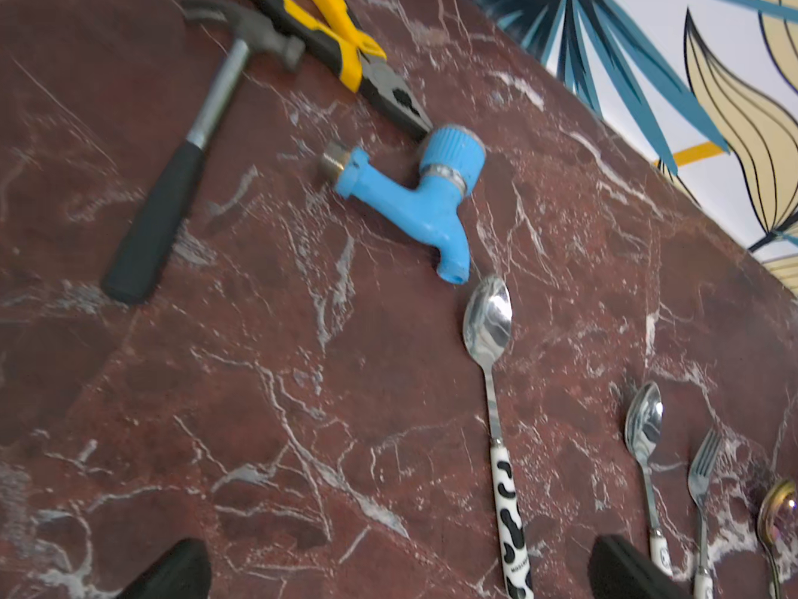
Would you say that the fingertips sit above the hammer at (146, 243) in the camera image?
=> No
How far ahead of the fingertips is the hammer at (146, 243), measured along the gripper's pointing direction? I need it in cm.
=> 12.2cm
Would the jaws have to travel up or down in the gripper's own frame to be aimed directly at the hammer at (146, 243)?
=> Up
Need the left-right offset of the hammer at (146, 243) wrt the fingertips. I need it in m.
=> Left by 0.118m
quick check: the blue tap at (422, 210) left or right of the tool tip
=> Right
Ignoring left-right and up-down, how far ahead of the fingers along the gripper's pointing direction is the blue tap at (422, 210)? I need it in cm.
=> 18.2cm
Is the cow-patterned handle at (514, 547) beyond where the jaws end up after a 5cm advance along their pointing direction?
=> Yes
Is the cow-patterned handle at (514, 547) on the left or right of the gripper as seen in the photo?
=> Right
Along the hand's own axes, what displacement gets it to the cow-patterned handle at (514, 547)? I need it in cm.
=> Right by 6.5cm / down by 12.0cm / forward by 8.8cm
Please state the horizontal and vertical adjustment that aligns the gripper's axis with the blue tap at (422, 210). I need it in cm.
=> Right by 1.4cm / up by 3.6cm
